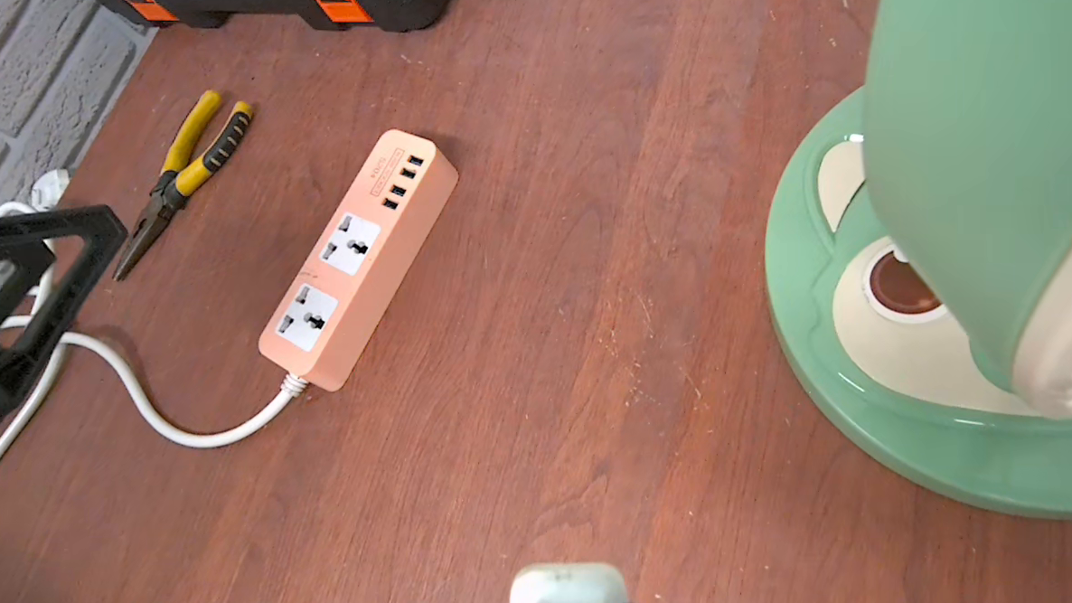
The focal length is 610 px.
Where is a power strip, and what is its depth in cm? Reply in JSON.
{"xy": [324, 323], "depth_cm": 36.9}
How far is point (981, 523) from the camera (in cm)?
26.2
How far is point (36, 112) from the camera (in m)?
0.551
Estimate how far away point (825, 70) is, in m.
0.369
